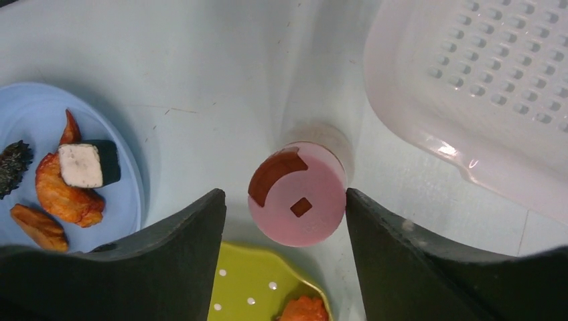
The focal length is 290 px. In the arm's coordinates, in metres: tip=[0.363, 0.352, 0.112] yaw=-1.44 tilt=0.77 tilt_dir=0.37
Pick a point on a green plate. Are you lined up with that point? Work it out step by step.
Green plate: at (259, 281)
Going straight down, the gripper lands at: (285, 194)
Offset right in the picture ≈ -0.045 m
Offset up in the picture ≈ -0.105 m
Picture right, in the arm's axes = (cos(yaw), sin(yaw)) = (cos(-1.44), sin(-1.44)) = (0.130, -0.991)
Picture up, in the arm's axes = (-sin(yaw), cos(yaw)) = (0.991, 0.130)
Move = offset right × picture right + offset up × picture up = -0.045 × (0.130, -0.991) + (-0.105) × (0.991, 0.130) = (-0.110, 0.031) m
Goal = tip + move = (0.363, 0.352) + (-0.110, 0.031) = (0.253, 0.383) m
Length of the move = √((-0.110)² + 0.031²) = 0.114 m
Lined up (within 0.02 m)? 0.114 ≥ 0.02, so no
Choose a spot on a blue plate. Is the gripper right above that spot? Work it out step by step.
Blue plate: at (34, 103)
Going straight down, the gripper lands at: (285, 194)
Offset right in the picture ≈ -0.257 m
Offset up in the picture ≈ 0.054 m
Picture right, in the arm's axes = (cos(yaw), sin(yaw)) = (cos(-1.44), sin(-1.44)) = (0.130, -0.991)
Picture up, in the arm's axes = (-sin(yaw), cos(yaw)) = (0.991, 0.130)
Move = offset right × picture right + offset up × picture up = -0.257 × (0.130, -0.991) + 0.054 × (0.991, 0.130) = (0.020, 0.262) m
Goal = tip + move = (0.363, 0.352) + (0.020, 0.262) = (0.383, 0.614) m
Length of the move = √(0.020² + 0.262²) = 0.263 m
Lined up (within 0.02 m)? 0.263 ≥ 0.02, so no
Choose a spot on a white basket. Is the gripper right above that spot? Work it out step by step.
White basket: at (466, 58)
Going straight down, the gripper lands at: (285, 194)
Offset right in the picture ≈ 0.109 m
Offset up in the picture ≈ 0.082 m
Picture right, in the arm's axes = (cos(yaw), sin(yaw)) = (cos(-1.44), sin(-1.44)) = (0.130, -0.991)
Picture up, in the arm's axes = (-sin(yaw), cos(yaw)) = (0.991, 0.130)
Move = offset right × picture right + offset up × picture up = 0.109 × (0.130, -0.991) + 0.082 × (0.991, 0.130) = (0.095, -0.097) m
Goal = tip + move = (0.363, 0.352) + (0.095, -0.097) = (0.458, 0.255) m
Length of the move = √(0.095² + (-0.097)²) = 0.136 m
Lined up (within 0.02 m)? 0.136 ≥ 0.02, so no
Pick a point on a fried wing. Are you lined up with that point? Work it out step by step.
Fried wing: at (42, 229)
Going straight down, the gripper lands at: (285, 194)
Offset right in the picture ≈ -0.264 m
Offset up in the picture ≈ -0.068 m
Picture right, in the arm's axes = (cos(yaw), sin(yaw)) = (cos(-1.44), sin(-1.44)) = (0.130, -0.991)
Picture up, in the arm's axes = (-sin(yaw), cos(yaw)) = (0.991, 0.130)
Move = offset right × picture right + offset up × picture up = -0.264 × (0.130, -0.991) + (-0.068) × (0.991, 0.130) = (-0.102, 0.253) m
Goal = tip + move = (0.363, 0.352) + (-0.102, 0.253) = (0.261, 0.605) m
Length of the move = √((-0.102)² + 0.253²) = 0.273 m
Lined up (within 0.02 m)? 0.273 ≥ 0.02, so no
